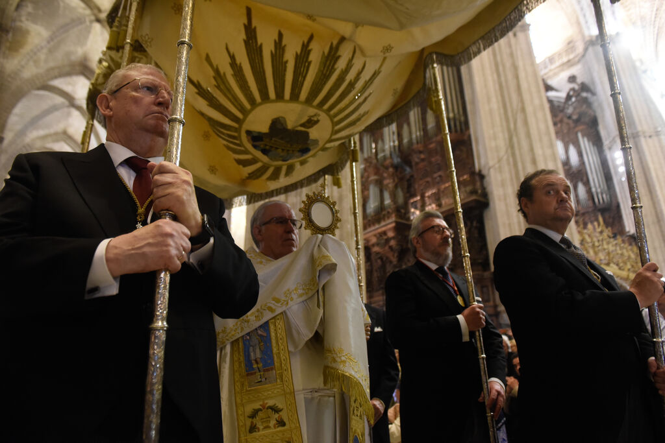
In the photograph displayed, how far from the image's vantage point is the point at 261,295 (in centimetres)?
213

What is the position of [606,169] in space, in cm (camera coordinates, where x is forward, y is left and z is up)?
(1107, -662, 126)

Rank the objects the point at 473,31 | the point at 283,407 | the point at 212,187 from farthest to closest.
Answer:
the point at 212,187 > the point at 473,31 > the point at 283,407

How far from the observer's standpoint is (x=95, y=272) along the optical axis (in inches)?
36.4

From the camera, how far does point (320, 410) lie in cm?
201

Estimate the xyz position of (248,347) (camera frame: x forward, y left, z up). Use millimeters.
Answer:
(2088, 384, -578)

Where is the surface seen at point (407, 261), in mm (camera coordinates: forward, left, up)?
(11078, -1816, -975)

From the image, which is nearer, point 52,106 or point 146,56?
point 146,56

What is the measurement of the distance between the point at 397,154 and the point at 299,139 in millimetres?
9744

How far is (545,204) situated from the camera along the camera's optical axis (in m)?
2.09

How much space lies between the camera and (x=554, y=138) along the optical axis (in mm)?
8195

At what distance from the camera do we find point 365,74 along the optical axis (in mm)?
2729

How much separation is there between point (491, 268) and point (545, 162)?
231cm

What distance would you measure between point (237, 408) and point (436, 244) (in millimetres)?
1433

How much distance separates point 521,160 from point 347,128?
20.4ft

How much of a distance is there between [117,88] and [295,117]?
1535mm

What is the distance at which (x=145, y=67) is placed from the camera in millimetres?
1488

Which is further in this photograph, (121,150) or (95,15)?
(95,15)

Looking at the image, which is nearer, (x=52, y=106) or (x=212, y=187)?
(x=212, y=187)

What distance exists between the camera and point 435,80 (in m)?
3.09

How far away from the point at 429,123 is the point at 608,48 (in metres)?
10.4

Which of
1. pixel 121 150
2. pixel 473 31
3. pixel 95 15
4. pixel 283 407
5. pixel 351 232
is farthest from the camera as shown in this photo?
pixel 95 15

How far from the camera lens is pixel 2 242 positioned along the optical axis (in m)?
0.93
